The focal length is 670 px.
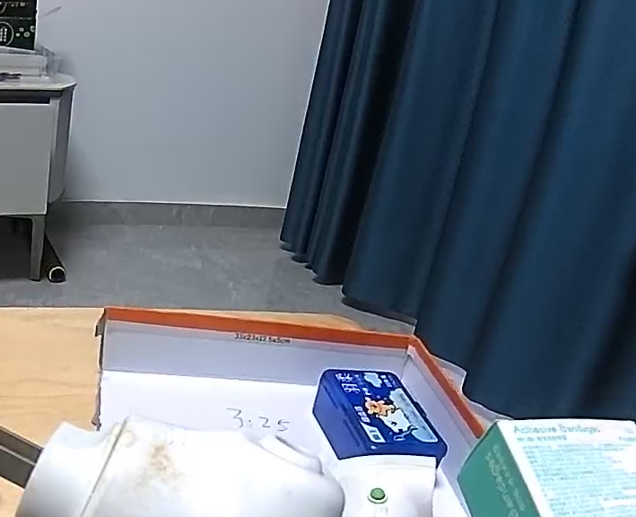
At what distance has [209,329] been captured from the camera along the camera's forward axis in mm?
455

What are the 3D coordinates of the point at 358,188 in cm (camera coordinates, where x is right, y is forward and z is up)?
(10.7, 173.4, 18.3)

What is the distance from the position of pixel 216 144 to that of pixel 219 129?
45 mm

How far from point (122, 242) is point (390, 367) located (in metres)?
1.384

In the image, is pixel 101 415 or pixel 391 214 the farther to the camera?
pixel 391 214

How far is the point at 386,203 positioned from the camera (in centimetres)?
162.2

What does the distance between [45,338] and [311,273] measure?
1408 mm

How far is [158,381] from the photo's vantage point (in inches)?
17.60

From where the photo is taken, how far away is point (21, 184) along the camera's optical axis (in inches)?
49.99

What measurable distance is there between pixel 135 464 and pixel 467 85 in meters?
1.484

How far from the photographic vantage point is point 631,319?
1.117 metres

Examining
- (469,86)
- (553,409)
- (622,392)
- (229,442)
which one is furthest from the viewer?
(469,86)

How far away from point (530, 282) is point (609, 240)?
186 mm

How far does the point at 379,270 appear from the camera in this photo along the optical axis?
167.0 cm

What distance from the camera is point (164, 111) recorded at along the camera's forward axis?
180.0 centimetres

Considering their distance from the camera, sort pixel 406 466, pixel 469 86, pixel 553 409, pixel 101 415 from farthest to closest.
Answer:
pixel 469 86, pixel 553 409, pixel 101 415, pixel 406 466

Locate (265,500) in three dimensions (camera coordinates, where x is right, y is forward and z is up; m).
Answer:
(-0.009, 0.119, -0.045)

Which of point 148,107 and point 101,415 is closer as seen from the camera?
point 101,415

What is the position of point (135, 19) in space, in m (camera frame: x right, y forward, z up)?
(-0.450, 1.652, 0.649)

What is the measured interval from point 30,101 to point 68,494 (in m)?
1.333

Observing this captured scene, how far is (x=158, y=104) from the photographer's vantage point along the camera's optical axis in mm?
1782

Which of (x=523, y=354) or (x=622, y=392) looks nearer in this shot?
(x=622, y=392)

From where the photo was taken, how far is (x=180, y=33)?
1720mm
